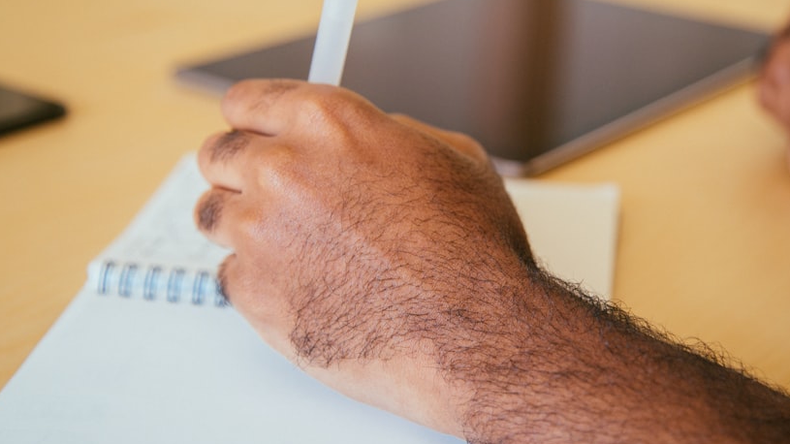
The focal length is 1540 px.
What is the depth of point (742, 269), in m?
0.591
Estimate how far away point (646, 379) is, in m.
0.469
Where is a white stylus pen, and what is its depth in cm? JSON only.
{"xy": [335, 25], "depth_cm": 52.1}
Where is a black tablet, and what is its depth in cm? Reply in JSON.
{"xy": [521, 66], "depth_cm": 77.4}
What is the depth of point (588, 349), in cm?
47.7
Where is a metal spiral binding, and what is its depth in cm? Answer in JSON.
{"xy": [160, 283], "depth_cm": 54.4}
